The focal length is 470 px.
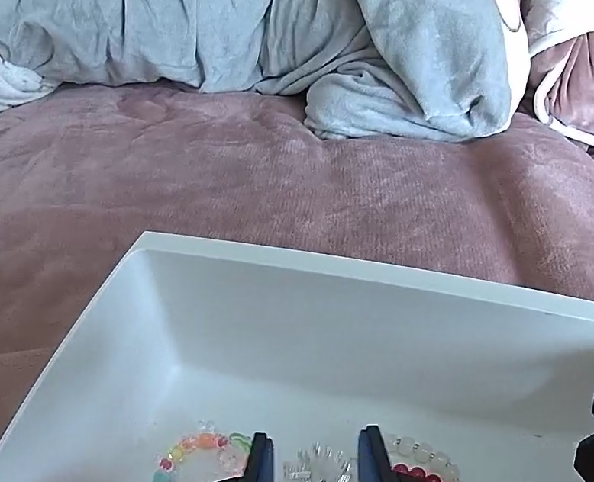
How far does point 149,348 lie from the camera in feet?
0.867

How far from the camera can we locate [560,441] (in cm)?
24.0

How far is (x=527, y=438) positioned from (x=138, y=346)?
0.241m

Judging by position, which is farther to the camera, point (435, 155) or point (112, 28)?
point (112, 28)

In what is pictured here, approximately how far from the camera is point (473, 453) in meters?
0.239

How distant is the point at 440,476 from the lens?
22.8 cm

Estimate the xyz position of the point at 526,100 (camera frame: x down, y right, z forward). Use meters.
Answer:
(-0.234, 0.350, 0.651)

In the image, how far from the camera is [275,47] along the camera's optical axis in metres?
0.652

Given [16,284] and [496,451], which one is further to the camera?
[16,284]

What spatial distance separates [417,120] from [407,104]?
0.094ft

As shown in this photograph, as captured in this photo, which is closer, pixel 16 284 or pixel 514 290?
pixel 514 290

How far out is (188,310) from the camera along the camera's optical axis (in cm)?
26.3

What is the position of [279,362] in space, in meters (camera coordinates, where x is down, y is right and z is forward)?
(0.071, -0.010, 0.269)

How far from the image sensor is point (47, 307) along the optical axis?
34.1cm

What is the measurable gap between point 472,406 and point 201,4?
0.630m

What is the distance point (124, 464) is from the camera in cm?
23.5

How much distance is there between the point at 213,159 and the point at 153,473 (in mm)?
374

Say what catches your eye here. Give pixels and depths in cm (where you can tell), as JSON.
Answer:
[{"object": "multicolour bracelet", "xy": [176, 457]}, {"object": "white tray", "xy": [227, 326], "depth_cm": 26.3}]
